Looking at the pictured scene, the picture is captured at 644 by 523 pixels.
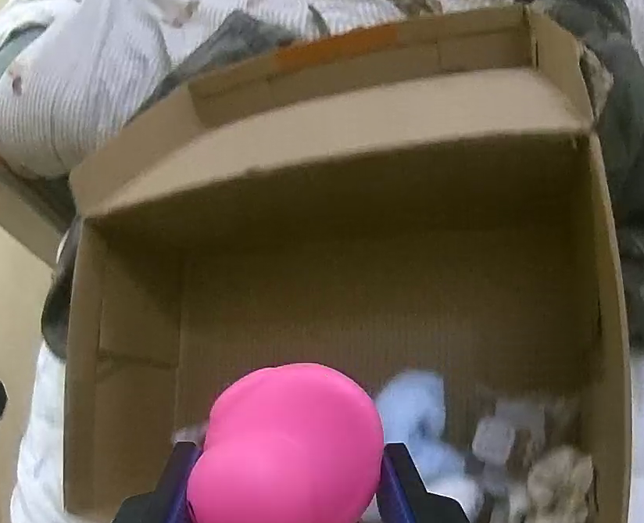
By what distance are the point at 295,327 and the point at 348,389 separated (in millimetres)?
208

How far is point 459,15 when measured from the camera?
315mm

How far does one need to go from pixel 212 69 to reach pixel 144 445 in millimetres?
323

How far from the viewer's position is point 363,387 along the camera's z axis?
281 mm

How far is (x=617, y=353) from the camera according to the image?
0.16 m

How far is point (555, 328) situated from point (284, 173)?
0.559 feet

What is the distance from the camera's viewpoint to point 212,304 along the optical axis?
1.119 ft

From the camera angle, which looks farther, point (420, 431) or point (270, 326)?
point (270, 326)

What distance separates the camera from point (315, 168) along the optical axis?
222 mm

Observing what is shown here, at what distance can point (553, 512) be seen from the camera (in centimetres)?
19.0

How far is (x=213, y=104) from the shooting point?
0.40 metres

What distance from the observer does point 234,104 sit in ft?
1.30

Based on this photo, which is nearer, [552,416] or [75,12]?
[552,416]

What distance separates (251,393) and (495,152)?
0.15m

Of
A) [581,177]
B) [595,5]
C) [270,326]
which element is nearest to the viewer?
[581,177]

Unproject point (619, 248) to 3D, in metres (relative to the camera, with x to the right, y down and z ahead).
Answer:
(0.171, -0.014, 0.240)

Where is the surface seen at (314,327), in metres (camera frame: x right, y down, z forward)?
(-0.005, 0.042, 0.306)
